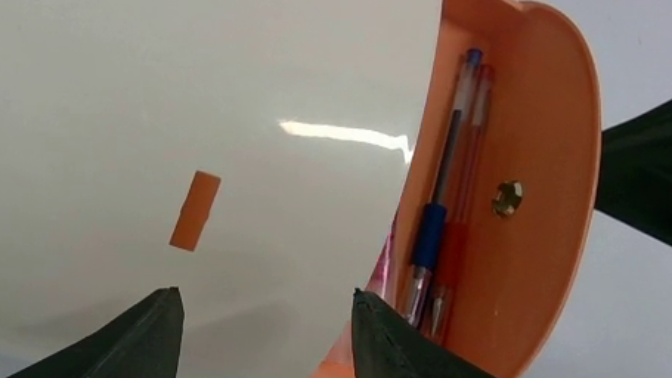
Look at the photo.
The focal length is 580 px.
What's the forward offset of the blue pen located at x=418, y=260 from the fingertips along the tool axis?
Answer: 8.8cm
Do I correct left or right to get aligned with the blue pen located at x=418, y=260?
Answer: Right
